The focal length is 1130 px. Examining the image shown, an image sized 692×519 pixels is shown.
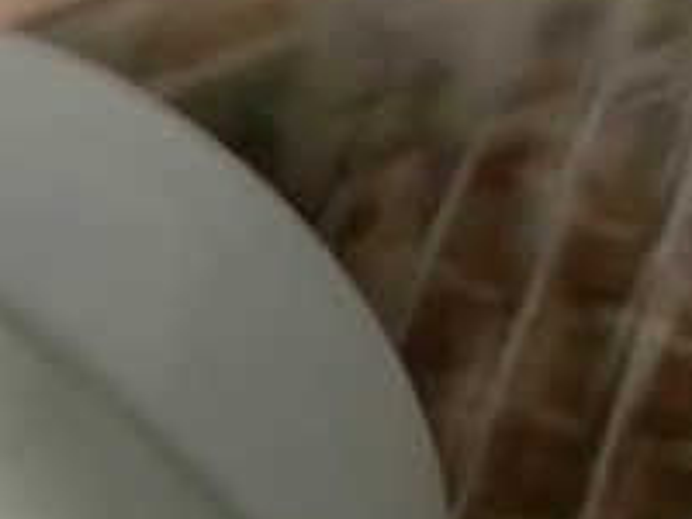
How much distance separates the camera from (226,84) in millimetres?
391

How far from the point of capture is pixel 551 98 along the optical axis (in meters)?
0.407

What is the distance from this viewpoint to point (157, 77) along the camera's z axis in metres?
0.377

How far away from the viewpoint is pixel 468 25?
1.359ft

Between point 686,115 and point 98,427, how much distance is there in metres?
0.323

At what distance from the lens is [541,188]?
0.396 m

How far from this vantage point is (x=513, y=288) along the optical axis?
38.5cm

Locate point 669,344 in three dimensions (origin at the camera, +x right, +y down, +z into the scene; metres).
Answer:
(0.108, 0.028, 0.366)

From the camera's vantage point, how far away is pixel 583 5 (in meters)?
0.413

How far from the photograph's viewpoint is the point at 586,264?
383mm

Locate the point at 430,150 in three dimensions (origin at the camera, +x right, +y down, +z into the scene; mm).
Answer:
(32, -40, 409)

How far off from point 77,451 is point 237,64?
0.915ft

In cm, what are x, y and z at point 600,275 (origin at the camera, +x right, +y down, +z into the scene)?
(8.8, 0.5, 38.1)

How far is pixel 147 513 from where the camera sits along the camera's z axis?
0.396 ft

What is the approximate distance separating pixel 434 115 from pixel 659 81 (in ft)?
0.273

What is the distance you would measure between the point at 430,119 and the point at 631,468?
0.145 metres
